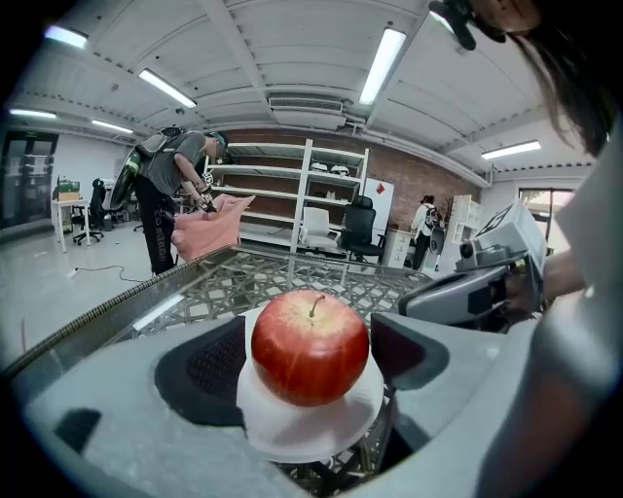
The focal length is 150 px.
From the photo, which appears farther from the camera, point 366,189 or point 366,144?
point 366,144

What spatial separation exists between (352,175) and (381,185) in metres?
0.758

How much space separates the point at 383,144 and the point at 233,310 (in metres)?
3.780

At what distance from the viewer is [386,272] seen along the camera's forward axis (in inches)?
16.09

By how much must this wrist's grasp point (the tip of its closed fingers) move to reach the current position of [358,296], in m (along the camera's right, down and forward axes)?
(0.085, 0.048, 0.166)

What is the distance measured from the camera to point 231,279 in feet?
0.838

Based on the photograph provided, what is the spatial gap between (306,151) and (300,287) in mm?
2676

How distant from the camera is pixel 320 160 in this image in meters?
2.847

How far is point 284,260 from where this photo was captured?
386mm

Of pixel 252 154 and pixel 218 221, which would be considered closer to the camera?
pixel 218 221

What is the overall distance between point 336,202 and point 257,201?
5.766ft

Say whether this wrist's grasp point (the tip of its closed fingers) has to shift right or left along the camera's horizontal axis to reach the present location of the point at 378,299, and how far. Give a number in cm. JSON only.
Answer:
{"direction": "right", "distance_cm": 12.8}

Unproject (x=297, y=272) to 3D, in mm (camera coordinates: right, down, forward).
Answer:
(-33, 63, 333)

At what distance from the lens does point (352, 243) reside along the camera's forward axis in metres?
2.132

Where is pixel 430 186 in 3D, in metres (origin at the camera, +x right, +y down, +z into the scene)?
(2.949, -1.474, 2.910)

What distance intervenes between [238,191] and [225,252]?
2711 millimetres

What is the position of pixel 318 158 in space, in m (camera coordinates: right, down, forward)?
(0.142, -1.767, 2.702)

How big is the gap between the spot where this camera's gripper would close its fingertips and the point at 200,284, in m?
0.223

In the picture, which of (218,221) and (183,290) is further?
(218,221)

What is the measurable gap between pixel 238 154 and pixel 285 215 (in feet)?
5.918

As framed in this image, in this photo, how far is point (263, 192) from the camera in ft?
8.299

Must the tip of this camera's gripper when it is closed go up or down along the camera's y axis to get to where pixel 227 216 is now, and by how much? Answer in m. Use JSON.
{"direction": "up", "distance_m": 0.314}

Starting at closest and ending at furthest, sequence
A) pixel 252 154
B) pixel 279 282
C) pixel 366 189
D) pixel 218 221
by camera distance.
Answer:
pixel 279 282 → pixel 218 221 → pixel 366 189 → pixel 252 154

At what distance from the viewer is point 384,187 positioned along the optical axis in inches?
94.70

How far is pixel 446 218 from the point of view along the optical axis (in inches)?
116.85

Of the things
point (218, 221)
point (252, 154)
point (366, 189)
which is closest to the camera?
point (218, 221)

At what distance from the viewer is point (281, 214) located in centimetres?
314.2
